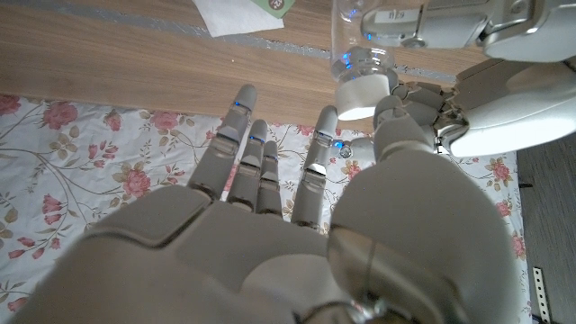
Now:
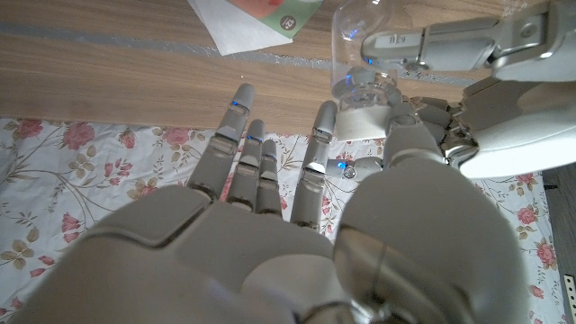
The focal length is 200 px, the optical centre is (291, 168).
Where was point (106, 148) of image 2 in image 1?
[90, 130]
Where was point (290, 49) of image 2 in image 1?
[281, 35]
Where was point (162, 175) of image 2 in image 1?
[149, 159]
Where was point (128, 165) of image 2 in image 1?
[113, 147]
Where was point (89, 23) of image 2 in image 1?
out of view
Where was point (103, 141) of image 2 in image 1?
[87, 122]
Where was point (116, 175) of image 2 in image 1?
[101, 157]
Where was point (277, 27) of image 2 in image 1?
[266, 6]
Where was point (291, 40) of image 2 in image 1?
[281, 23]
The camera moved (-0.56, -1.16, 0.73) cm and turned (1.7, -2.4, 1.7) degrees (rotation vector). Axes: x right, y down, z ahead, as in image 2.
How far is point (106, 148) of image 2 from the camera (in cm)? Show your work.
In image 1: (90, 130)
Lens distortion: small
Without the rotation = (90, 130) rotated by (-1.7, 2.4, -1.7) degrees = (106, 143)
Parallax in y = 143 - 148 = -5 px, too small to triangulate
Estimated depth: about 46.8 cm
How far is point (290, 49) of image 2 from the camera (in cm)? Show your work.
In image 1: (281, 35)
Lens distortion: small, but non-square pixels can throw off triangulation
Estimated depth: about 28.9 cm
